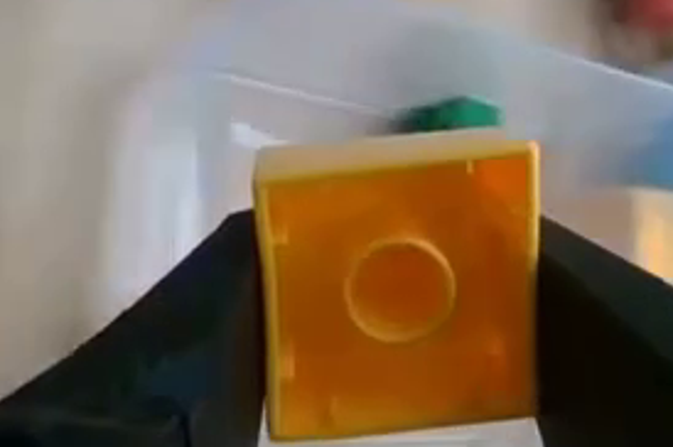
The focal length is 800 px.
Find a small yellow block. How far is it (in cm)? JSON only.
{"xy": [394, 214], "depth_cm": 8.8}
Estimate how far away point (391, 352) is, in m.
0.09
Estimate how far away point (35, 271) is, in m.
0.23
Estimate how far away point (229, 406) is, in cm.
7.4
